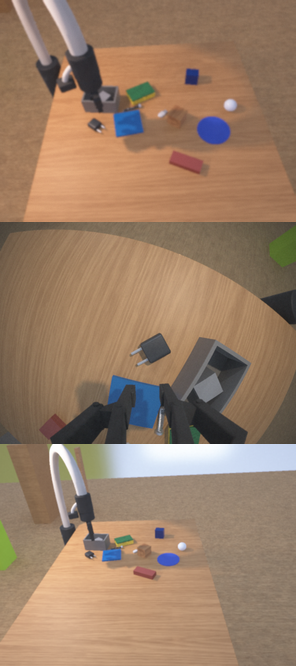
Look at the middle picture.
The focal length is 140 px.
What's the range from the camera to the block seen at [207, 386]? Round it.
18 cm
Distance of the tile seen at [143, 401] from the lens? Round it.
21 cm
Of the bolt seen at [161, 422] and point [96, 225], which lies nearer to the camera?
the bolt seen at [161, 422]
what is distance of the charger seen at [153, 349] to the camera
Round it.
19 cm
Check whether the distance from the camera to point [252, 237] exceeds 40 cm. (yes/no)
yes
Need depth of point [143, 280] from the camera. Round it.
21 cm
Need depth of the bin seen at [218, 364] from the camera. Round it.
21 cm
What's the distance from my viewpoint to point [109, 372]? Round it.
22 cm
